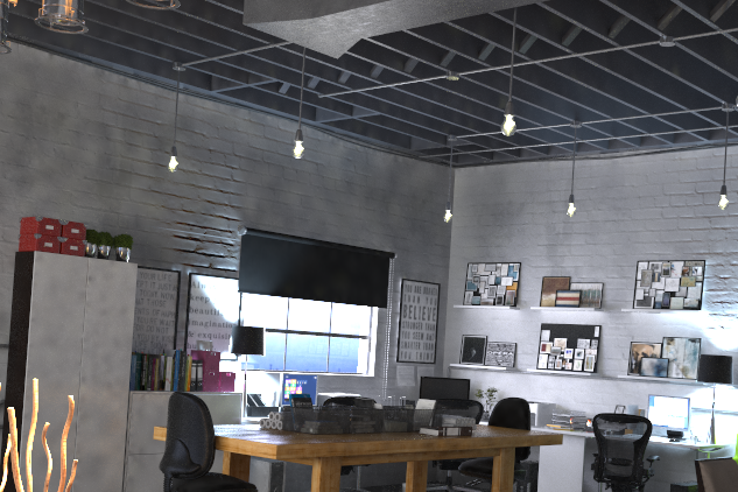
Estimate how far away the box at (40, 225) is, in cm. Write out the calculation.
Endpoints: (19, 225), (61, 227)
Actual size ≈ 31.7 cm
Size in pixels = sqrt((61 - 19)^2 + (227 - 225)^2) = 42 px
Focal length ≈ 1030 px
Distance from the camera = focal length * actual size / size in pixels = 1030 * 31.7 / 42 = 777.4 cm
